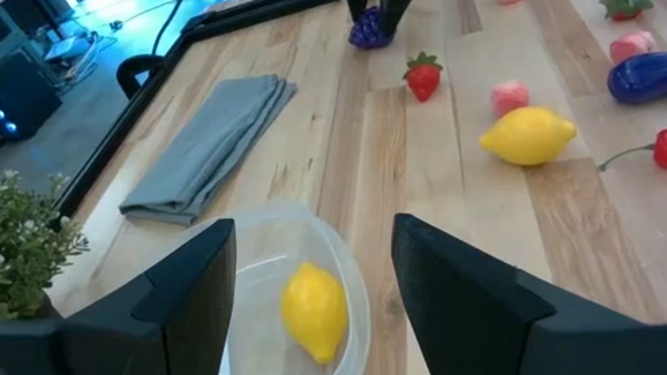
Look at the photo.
Advising a photographer using on-camera flash on two matching objects: which risks being underexposed, the red strawberry at pixel (423, 69) or the yellow fruit at pixel (313, 294)?
=> the red strawberry
Suppose this photo were printed on window glass so it reads correctly from indoors. Seen from outdoors, is the yellow fruit at pixel (313, 294) to the right or left of the red strawberry at pixel (423, 69)?
=> right
If tape were laid horizontally from the left edge of the picture, which would it reach only using more tape, the yellow fruit at pixel (313, 294) or the red strawberry at pixel (423, 69)?
=> the red strawberry
Someone ordered these by distance from the lens, farthest first: the yellow fruit at pixel (313, 294), then the red strawberry at pixel (423, 69). Is that correct or wrong?
=> wrong
